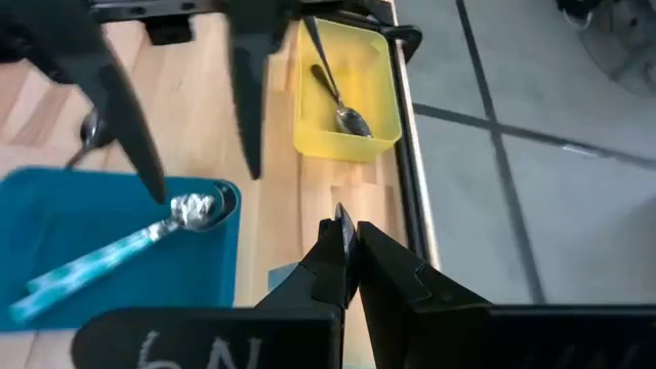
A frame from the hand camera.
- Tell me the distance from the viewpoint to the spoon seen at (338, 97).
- Approximately 0.472 metres.
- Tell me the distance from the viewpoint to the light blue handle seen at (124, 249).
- Approximately 0.291 metres.
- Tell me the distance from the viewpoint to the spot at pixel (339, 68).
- Approximately 0.510 metres.
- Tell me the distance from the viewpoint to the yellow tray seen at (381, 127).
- Approximately 0.440 metres.
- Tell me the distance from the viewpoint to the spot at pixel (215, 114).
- Approximately 0.415 metres.
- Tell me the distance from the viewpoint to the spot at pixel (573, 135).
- Approximately 2.046 metres.
